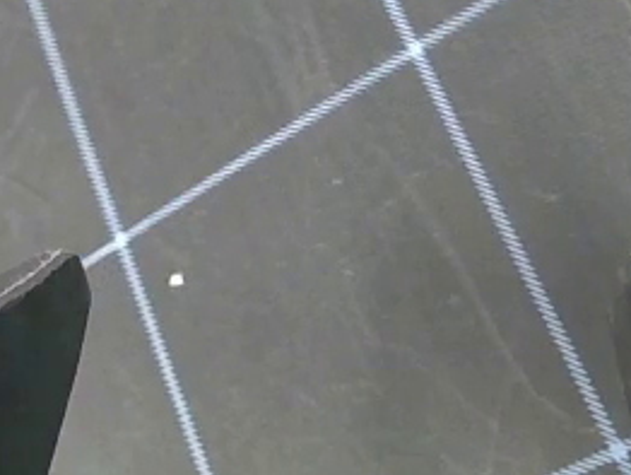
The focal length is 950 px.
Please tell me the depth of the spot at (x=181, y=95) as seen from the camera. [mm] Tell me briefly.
Approximately 273mm.
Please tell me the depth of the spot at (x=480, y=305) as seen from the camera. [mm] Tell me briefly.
Approximately 227mm.
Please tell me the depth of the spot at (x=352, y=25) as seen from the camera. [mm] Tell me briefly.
Approximately 249mm.
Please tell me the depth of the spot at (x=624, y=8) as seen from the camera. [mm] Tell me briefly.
Approximately 216mm.
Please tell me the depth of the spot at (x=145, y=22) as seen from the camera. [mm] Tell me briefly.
Approximately 282mm.
